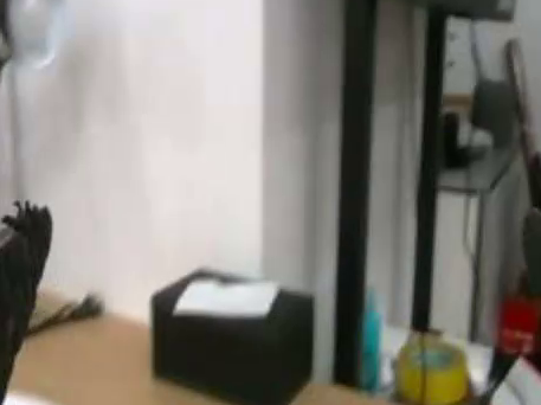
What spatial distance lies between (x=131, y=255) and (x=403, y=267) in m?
0.75

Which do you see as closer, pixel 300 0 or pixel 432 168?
pixel 300 0

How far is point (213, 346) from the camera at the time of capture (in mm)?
760

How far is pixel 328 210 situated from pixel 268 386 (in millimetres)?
371

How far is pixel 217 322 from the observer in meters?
0.75

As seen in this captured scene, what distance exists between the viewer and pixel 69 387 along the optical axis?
0.80 m

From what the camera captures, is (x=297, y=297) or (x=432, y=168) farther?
(x=432, y=168)

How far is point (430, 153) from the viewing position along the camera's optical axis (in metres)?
1.39

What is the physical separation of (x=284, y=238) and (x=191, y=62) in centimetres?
25.3

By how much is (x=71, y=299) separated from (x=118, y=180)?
0.22 m

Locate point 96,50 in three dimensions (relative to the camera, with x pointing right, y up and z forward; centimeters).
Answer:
(-29.4, 19.3, 97.0)

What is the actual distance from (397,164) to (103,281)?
0.71 meters

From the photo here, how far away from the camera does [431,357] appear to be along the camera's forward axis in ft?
3.47

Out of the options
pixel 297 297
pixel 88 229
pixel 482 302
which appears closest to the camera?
pixel 297 297

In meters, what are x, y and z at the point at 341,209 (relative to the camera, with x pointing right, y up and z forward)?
(0.115, -0.008, 0.932)

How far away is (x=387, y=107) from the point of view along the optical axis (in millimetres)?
1276

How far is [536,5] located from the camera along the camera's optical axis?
261.2 centimetres

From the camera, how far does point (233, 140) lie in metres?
0.86

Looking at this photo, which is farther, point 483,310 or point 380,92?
point 483,310

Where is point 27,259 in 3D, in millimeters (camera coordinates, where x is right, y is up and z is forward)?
(-49, -9, 114)

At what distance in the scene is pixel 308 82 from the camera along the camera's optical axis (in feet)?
3.10

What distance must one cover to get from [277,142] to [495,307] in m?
1.75

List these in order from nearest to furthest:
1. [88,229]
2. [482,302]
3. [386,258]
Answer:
[88,229], [386,258], [482,302]
